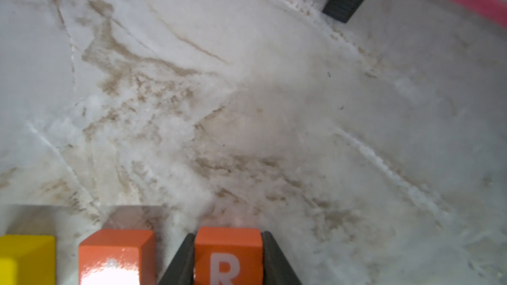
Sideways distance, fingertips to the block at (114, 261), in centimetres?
That's 5.0 cm left.
